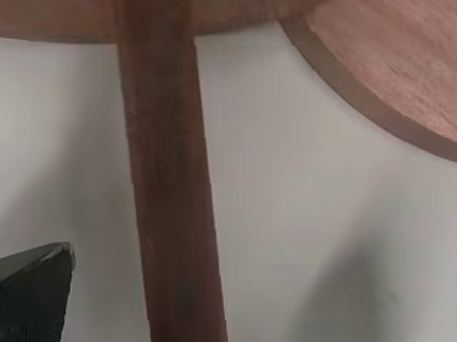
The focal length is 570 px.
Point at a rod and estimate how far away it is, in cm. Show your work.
Pixel: (172, 294)
Edges: (140, 253), (217, 245)
Size in pixels = sqrt((217 - 140)^2 + (253 - 245)^2) = 77 px
Physical size ≈ 1.2 cm
Distance = focal length * physical size / size in pixels = 570 * 1.2 / 77 = 8.9 cm
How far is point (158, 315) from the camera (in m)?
0.086
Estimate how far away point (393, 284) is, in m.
0.124
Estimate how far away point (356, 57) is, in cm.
12.4
